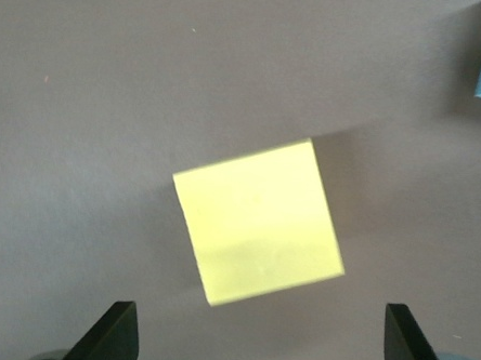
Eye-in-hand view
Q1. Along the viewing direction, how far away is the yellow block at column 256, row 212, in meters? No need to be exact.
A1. about 0.18 m

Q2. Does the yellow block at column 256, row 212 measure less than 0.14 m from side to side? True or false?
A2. true

